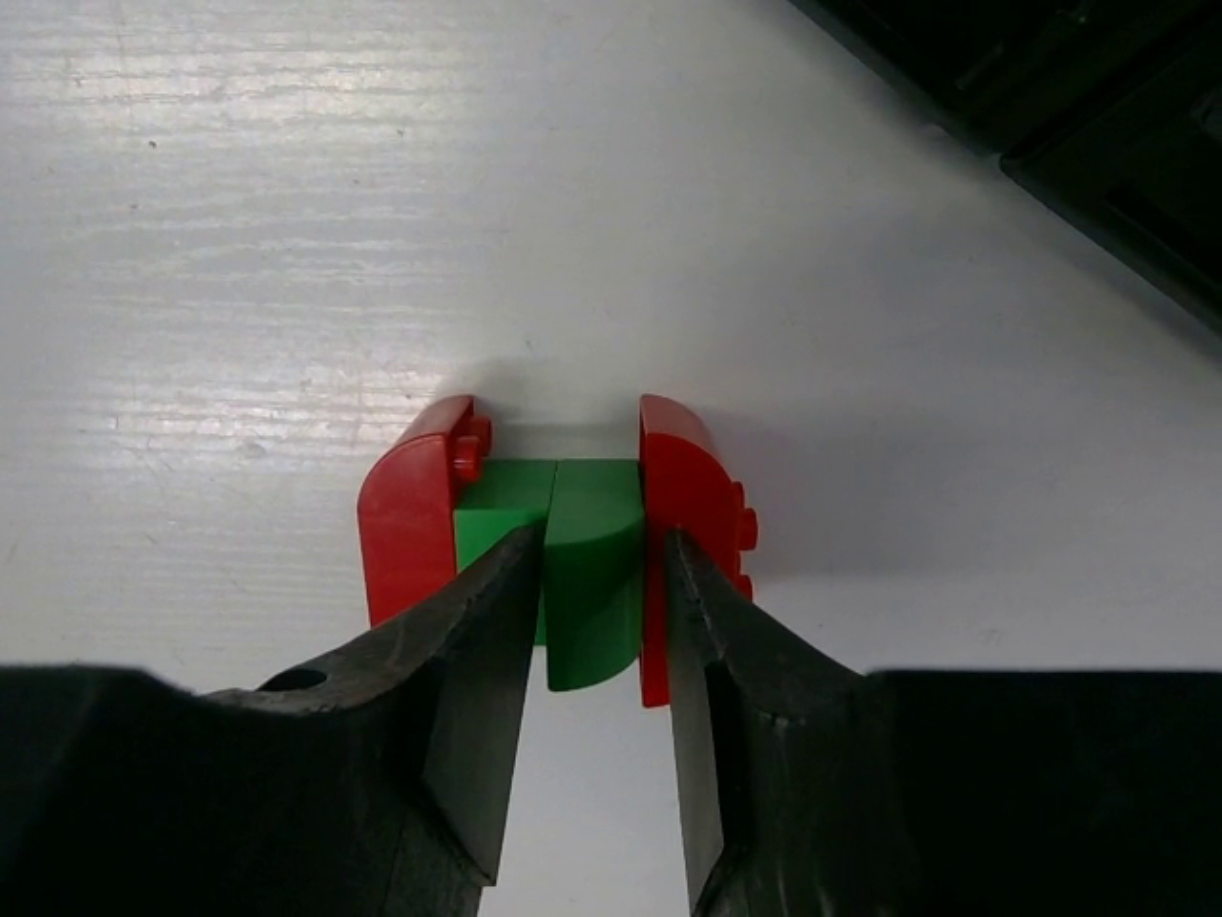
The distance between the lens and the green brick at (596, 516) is 148 millimetres.
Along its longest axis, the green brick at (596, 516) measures 49 millimetres.
